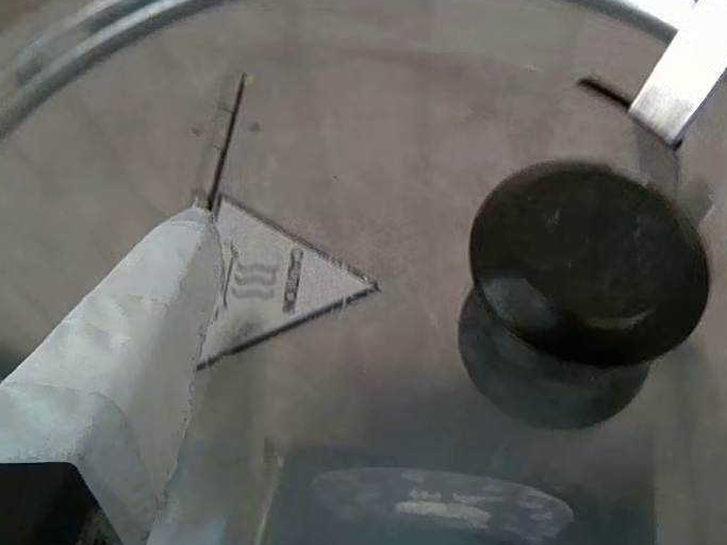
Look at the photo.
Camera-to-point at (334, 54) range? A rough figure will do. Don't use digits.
Nineteen centimetres

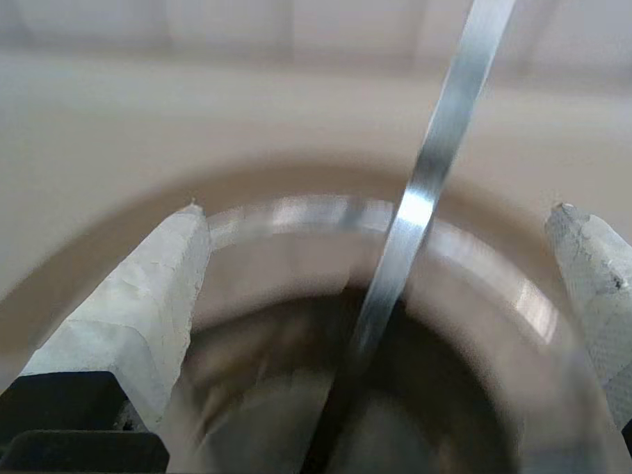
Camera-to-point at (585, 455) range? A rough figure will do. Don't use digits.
Seventeen centimetres

